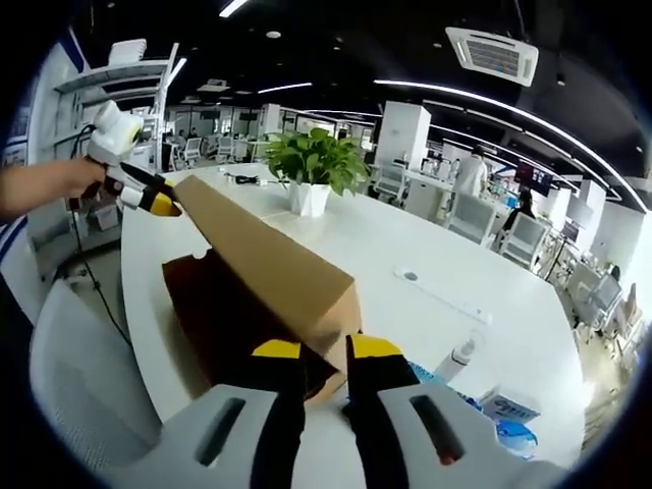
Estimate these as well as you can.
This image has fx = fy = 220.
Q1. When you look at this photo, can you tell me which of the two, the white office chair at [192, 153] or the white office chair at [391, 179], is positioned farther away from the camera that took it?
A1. The white office chair at [192, 153]

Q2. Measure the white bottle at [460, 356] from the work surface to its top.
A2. 11.8 centimetres

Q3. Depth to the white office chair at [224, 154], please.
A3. 501.9 centimetres

